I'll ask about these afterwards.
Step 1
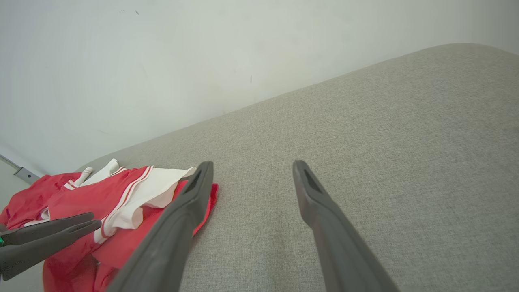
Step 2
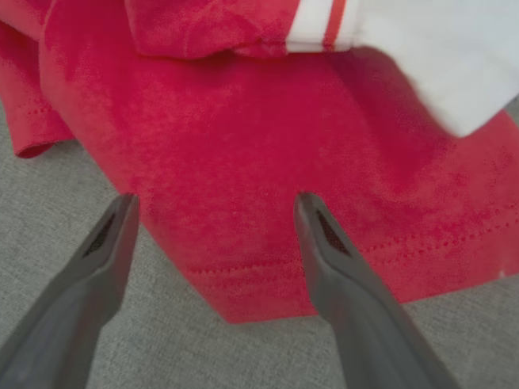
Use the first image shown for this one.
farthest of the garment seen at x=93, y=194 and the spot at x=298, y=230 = garment seen at x=93, y=194
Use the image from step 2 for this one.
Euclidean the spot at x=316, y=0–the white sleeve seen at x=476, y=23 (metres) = 0.071
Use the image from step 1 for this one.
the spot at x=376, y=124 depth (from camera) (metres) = 0.237
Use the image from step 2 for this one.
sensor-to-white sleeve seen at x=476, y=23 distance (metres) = 0.137
